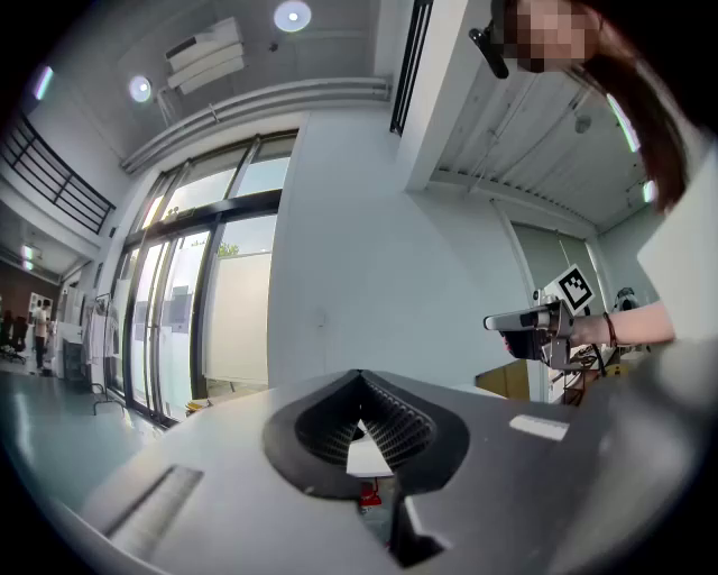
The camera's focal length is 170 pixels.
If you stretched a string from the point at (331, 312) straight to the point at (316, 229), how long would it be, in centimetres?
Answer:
69.1 centimetres
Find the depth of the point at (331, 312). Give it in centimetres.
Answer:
113.2 centimetres
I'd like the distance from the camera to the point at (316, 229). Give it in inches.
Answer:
52.2 inches
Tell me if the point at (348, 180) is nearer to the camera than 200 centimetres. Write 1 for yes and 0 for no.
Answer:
1
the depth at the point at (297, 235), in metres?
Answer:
1.304 metres
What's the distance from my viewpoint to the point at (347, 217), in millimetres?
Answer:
1370 millimetres
